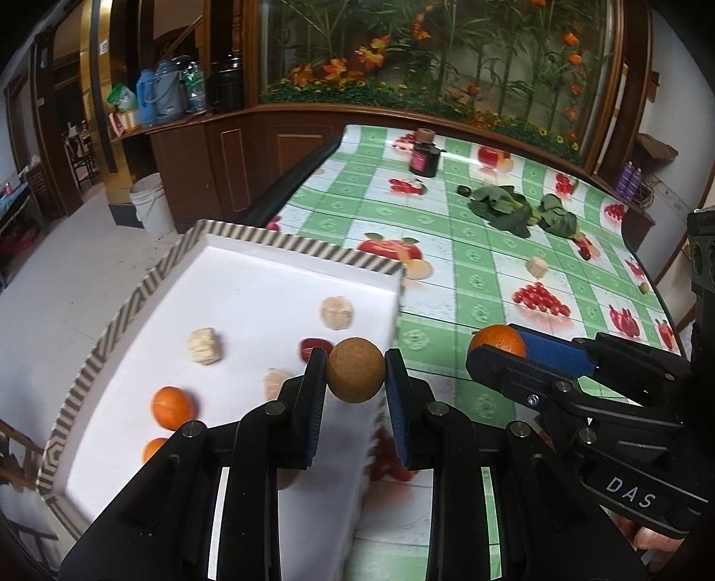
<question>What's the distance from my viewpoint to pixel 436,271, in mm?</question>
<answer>309 millimetres</answer>
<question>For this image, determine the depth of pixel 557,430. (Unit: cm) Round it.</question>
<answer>7 centimetres</answer>
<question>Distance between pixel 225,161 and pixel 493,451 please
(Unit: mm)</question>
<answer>1534 millimetres</answer>
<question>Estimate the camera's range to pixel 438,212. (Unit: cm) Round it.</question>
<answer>40 centimetres</answer>
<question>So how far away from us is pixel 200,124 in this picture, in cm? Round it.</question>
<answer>99 centimetres</answer>
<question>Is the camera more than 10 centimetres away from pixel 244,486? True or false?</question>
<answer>false</answer>
